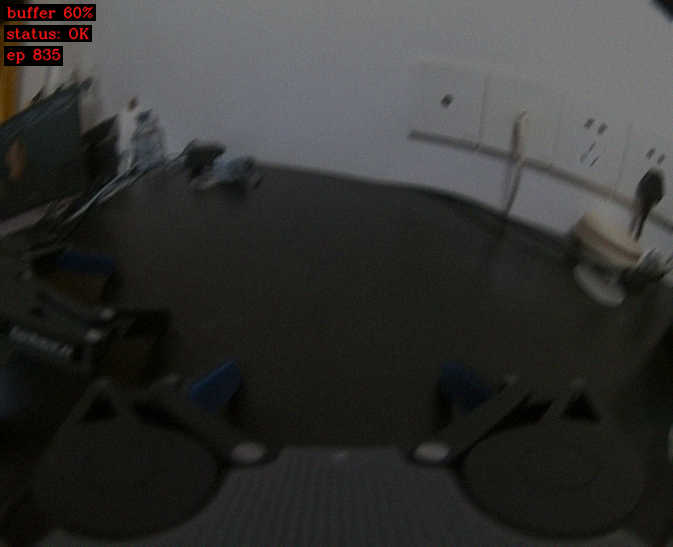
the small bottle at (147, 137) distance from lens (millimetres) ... 528
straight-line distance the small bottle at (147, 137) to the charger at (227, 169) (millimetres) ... 366
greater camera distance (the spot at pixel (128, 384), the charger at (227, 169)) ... charger at (227, 169)
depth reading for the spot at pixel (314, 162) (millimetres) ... 426
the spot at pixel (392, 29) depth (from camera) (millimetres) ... 267
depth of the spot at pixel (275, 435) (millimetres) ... 130
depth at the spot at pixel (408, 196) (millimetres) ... 341
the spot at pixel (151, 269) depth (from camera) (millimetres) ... 232
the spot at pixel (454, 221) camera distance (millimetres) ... 296
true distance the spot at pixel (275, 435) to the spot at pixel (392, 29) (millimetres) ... 404
